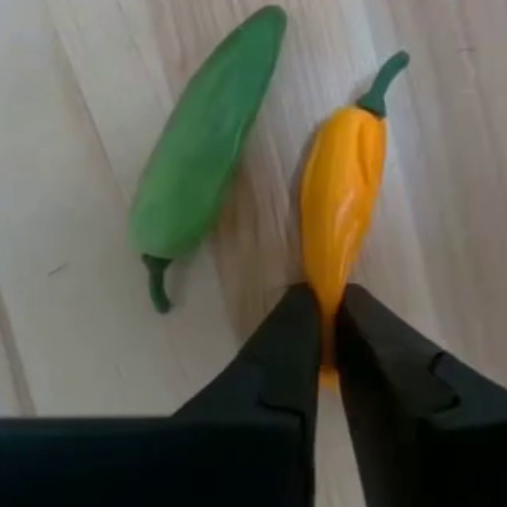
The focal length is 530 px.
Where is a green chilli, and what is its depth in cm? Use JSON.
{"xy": [192, 163], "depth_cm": 9.8}
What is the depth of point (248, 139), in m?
0.109
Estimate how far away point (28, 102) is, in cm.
10.5
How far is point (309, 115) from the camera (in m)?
0.110
